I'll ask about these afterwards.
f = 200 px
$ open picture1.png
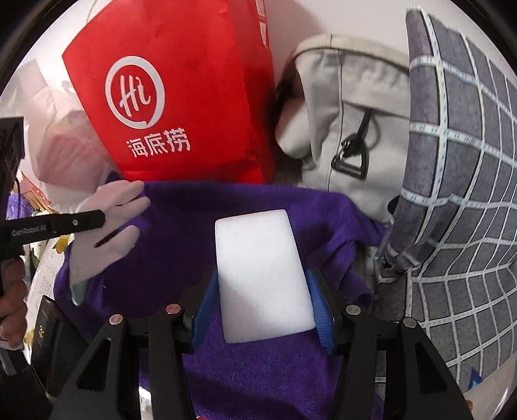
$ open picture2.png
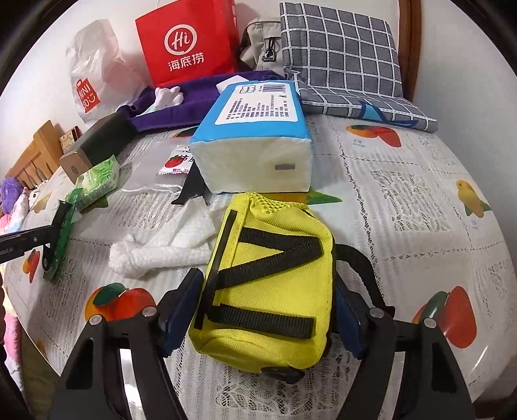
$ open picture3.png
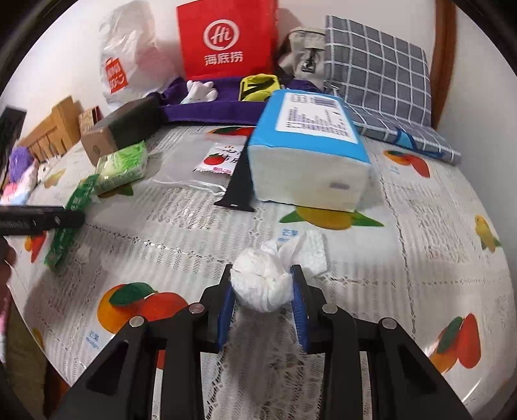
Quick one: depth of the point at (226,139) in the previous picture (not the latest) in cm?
13.3 centimetres.
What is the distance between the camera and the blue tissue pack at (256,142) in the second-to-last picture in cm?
13.3 centimetres.
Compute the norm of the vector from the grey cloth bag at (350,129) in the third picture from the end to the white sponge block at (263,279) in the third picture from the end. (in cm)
13.8 centimetres.
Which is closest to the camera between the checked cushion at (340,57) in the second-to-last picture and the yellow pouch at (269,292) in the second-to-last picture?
The yellow pouch.
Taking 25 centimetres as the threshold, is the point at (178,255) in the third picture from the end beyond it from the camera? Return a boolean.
False
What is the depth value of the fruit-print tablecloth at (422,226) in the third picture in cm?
14.6 centimetres.
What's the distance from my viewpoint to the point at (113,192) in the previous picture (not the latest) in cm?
20.3 centimetres.
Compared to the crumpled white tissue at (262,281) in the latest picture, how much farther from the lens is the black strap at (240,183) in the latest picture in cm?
8.1 centimetres.
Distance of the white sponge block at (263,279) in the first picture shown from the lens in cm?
10.5 centimetres.
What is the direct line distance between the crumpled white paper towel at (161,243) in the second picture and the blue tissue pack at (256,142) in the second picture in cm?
9.9 centimetres.
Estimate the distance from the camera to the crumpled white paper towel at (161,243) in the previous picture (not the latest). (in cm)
13.5 centimetres.
